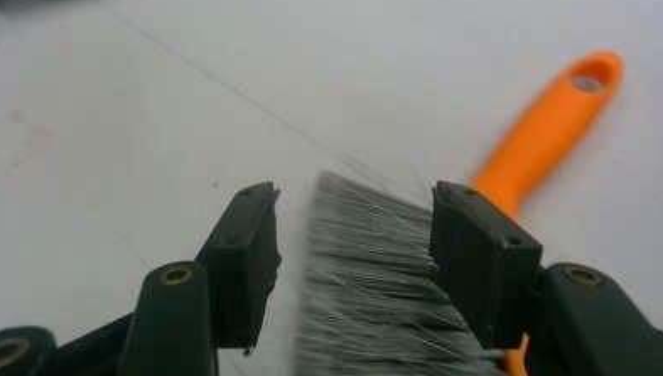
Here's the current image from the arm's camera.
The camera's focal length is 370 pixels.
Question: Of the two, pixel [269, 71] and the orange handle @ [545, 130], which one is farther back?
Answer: pixel [269, 71]

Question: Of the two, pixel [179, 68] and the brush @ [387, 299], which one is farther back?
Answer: pixel [179, 68]

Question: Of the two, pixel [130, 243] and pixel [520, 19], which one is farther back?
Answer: pixel [520, 19]

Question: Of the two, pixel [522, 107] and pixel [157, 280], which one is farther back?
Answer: pixel [522, 107]

